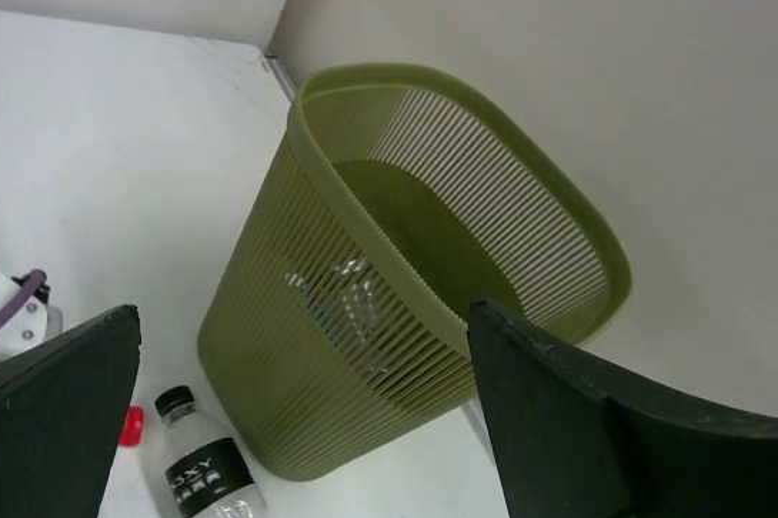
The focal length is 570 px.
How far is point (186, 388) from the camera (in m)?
0.49
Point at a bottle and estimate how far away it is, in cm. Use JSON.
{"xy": [221, 503], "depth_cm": 42.2}
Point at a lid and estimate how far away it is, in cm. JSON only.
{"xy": [180, 395], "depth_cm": 48.3}
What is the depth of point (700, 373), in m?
0.50
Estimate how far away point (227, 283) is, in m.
0.48
